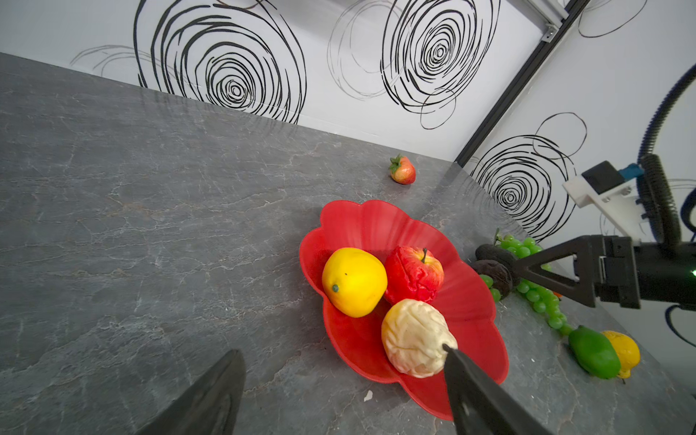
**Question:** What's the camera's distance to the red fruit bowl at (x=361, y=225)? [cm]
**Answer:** 35.5

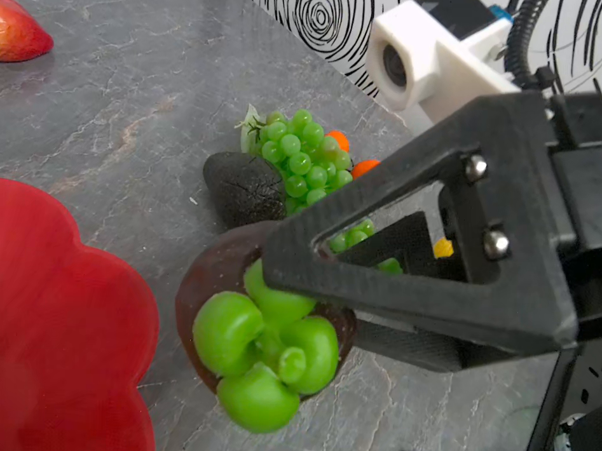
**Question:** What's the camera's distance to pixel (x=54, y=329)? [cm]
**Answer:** 25.2

